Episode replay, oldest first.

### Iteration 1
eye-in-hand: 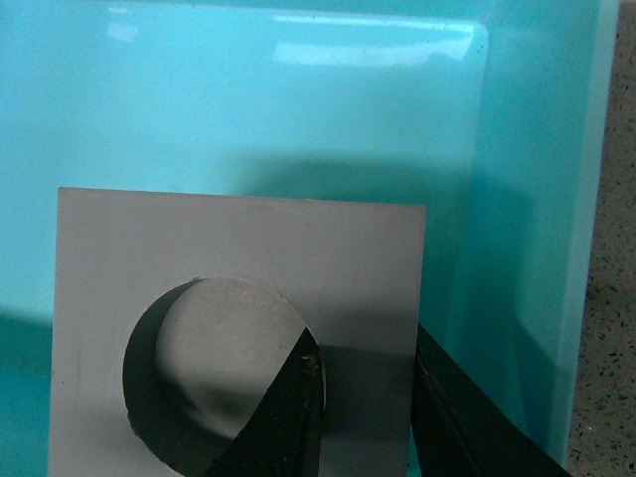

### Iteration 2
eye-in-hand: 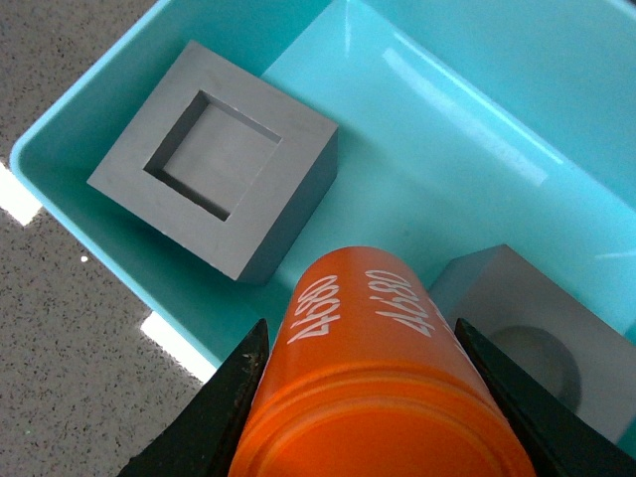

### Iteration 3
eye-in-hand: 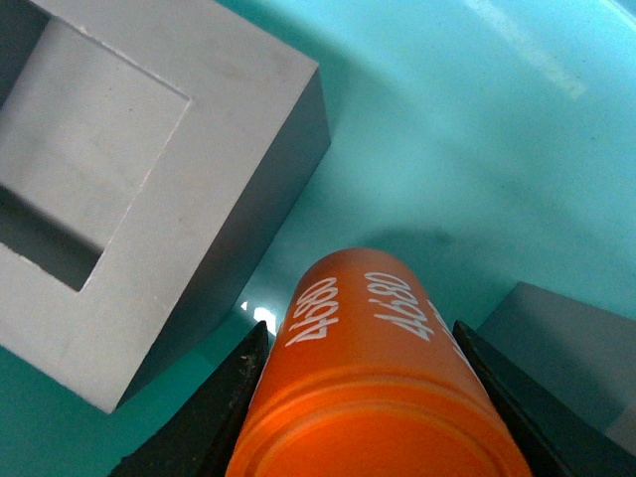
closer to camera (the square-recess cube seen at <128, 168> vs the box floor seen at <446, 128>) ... The square-recess cube
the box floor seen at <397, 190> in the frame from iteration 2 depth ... 27.2 cm
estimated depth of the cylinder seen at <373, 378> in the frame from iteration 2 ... 6.1 cm
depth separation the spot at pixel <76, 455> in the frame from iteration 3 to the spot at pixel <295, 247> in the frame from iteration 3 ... 6.4 cm
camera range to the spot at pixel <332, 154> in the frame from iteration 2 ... 21.9 cm
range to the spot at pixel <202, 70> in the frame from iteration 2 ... 20.5 cm
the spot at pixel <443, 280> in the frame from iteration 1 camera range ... 18.4 cm
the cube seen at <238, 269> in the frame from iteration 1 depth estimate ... 9.1 cm
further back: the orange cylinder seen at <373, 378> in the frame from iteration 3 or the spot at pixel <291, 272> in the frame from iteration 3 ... The spot at pixel <291, 272> in the frame from iteration 3
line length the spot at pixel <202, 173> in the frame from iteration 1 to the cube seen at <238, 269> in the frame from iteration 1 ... 13.5 cm
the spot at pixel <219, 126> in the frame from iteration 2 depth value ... 21.3 cm
